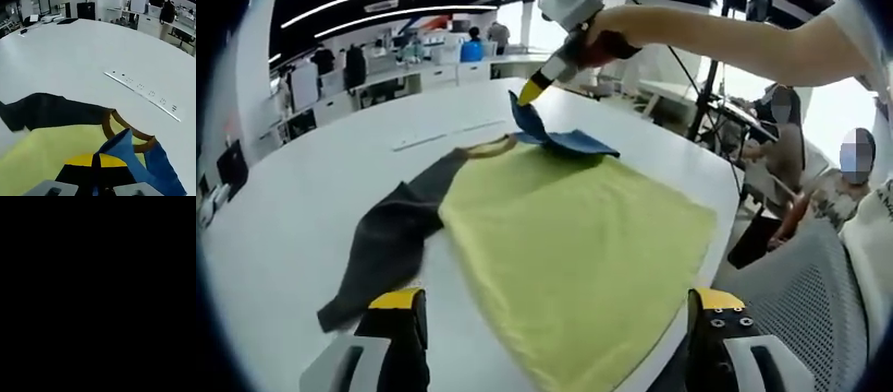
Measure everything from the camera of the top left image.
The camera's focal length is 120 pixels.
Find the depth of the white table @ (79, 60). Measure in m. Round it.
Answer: 0.45
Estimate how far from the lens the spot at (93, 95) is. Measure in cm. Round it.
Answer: 33
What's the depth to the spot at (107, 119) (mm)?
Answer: 275
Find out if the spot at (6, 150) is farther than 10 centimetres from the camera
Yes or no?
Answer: Yes.
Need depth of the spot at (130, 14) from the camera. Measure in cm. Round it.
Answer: 210
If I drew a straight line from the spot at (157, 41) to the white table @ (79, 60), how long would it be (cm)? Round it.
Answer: 57
